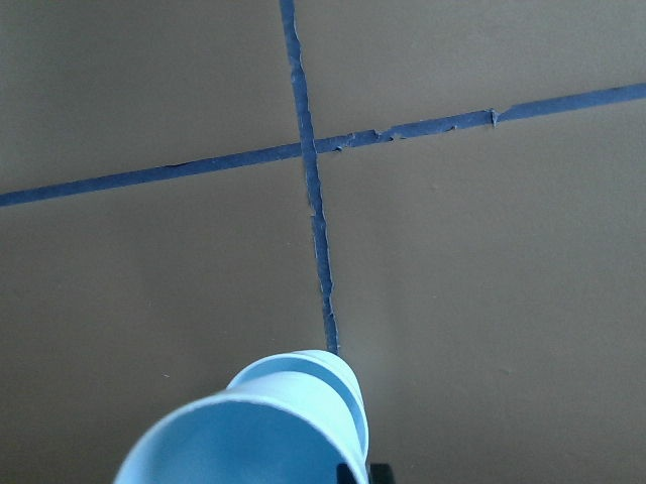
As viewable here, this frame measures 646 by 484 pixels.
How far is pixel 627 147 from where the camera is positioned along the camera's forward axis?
0.297 m

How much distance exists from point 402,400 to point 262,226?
15.0cm

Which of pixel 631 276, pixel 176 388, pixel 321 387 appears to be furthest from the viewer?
pixel 176 388

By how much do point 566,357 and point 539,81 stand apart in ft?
0.590

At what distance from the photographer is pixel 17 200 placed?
354 millimetres

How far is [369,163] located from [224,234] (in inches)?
4.45

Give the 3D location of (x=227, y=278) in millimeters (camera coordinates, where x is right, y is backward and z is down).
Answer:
(-68, -327, 27)

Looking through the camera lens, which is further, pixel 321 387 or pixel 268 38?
pixel 268 38

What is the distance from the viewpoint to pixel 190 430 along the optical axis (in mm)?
200

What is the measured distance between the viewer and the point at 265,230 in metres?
0.326

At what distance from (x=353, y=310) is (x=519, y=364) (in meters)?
0.111

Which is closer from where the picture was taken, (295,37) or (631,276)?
(631,276)

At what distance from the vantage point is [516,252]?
0.302 meters

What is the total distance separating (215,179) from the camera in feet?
1.094

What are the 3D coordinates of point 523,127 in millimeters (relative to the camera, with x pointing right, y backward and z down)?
(131, -307, -74)

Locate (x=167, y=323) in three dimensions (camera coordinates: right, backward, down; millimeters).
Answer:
(-111, -331, 59)

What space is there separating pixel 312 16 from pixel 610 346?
0.296 m

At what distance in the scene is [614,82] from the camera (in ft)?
0.988

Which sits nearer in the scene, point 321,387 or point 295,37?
point 321,387

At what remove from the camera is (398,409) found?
1.003ft

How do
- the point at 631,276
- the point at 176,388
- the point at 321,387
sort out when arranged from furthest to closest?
the point at 176,388
the point at 631,276
the point at 321,387

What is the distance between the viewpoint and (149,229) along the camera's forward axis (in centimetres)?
33.8

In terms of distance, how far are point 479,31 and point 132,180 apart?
0.871 ft
